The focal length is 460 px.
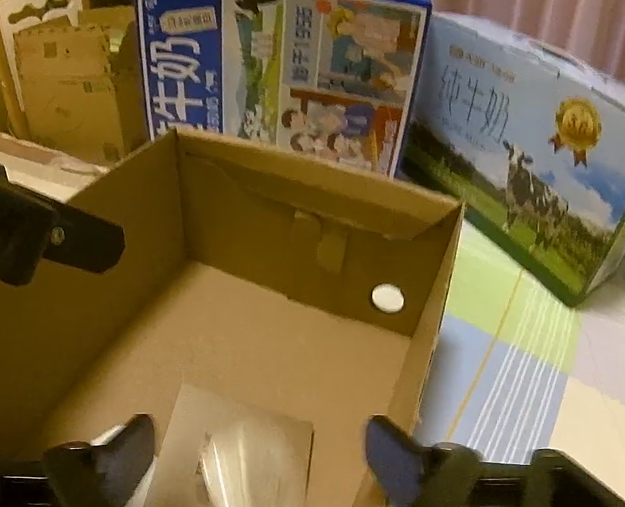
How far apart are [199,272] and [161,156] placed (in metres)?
0.113

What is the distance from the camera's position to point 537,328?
1.248 feet

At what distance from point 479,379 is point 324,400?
124 mm

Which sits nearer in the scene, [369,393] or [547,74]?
[369,393]

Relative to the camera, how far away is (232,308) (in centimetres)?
35.9

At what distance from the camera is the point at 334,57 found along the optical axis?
0.399m

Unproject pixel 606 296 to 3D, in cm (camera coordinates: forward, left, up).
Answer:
(42.6, -31.6, -3.5)

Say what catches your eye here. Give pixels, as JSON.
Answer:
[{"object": "cardboard box", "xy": [432, 318]}]

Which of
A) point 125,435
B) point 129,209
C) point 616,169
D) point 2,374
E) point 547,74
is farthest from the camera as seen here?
point 547,74

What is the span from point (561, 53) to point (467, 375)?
35.0 cm

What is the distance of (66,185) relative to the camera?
968 millimetres

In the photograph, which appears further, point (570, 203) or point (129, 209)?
point (570, 203)

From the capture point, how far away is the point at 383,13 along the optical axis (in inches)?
14.32

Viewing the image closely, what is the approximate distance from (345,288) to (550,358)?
19.1 cm

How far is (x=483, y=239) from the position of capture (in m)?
0.472

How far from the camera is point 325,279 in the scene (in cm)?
34.9

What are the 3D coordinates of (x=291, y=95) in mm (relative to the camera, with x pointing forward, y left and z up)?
(432, 17, 153)

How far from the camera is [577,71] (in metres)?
0.356
